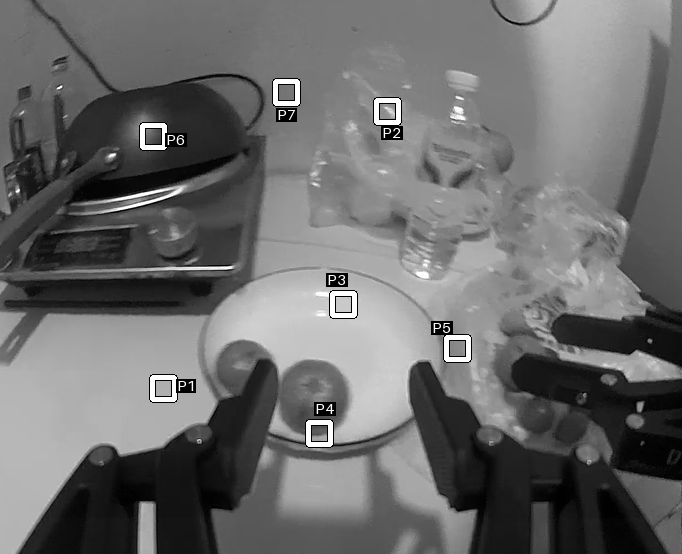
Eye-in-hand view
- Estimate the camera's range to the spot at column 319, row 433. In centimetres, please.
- Approx. 19.1cm
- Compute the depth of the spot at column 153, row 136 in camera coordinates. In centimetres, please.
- Approx. 32.5cm
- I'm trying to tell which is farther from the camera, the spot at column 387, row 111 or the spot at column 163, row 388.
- The spot at column 387, row 111
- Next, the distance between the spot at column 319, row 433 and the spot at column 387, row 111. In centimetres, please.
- Approx. 33.0cm
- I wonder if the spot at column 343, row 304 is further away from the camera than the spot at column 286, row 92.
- No
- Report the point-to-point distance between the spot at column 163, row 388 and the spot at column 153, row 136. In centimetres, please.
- Approx. 27.8cm
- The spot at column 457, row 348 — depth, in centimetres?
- Approx. 28.1cm
